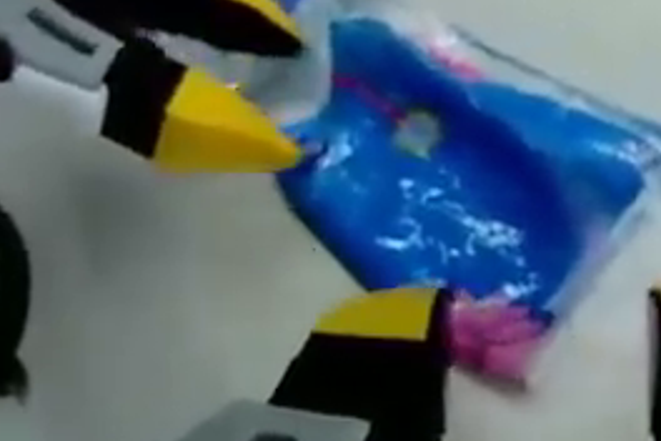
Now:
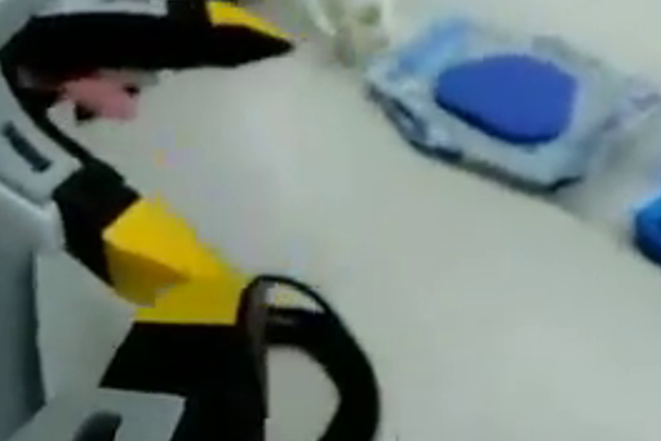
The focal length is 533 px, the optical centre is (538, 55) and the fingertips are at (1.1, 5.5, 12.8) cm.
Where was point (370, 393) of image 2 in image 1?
[23, 300]
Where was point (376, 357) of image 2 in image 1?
[35, 263]
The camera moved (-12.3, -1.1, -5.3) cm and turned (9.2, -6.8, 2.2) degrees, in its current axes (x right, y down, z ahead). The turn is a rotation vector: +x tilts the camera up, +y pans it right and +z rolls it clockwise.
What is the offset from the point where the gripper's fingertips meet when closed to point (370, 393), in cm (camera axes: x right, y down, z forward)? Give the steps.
Same point in image 1: (23, 300)
Lens distortion: too large to triangulate
Depth by eye: about 17.2 cm
Right of the camera: about -6.6 cm
Down from the camera: about 13.4 cm
From the fingertips = (right, down, depth) - fingertips = (-6.6, 13.4, 17.2) - (1.1, 5.5, 12.8) = (-7.7, 7.9, 4.4) cm
Between the fingers? no
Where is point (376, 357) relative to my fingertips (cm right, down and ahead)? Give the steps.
Same point in image 1: (35, 263)
Lens distortion: too large to triangulate
Depth by eye: about 19.6 cm
Right of the camera: about -7.0 cm
Down from the camera: about 13.0 cm
From the fingertips = (right, down, depth) - fingertips = (-7.0, 13.0, 19.6) - (1.1, 5.5, 12.8) = (-8.1, 7.5, 6.8) cm
Between the fingers? no
